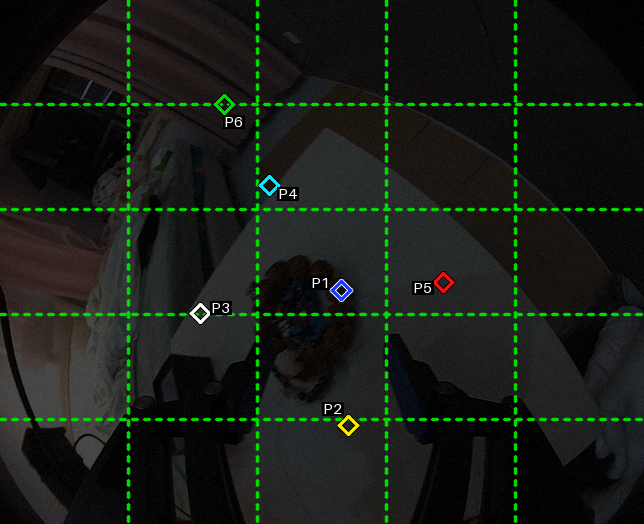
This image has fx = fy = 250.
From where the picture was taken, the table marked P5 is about 0.141 m away.
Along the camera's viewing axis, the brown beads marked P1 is 0.172 m out.
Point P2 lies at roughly 0.159 m from the camera.
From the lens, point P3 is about 0.329 m away.
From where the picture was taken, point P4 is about 1.108 m away.
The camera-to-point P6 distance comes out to 1.119 m.
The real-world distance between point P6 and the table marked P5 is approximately 1.569 m.
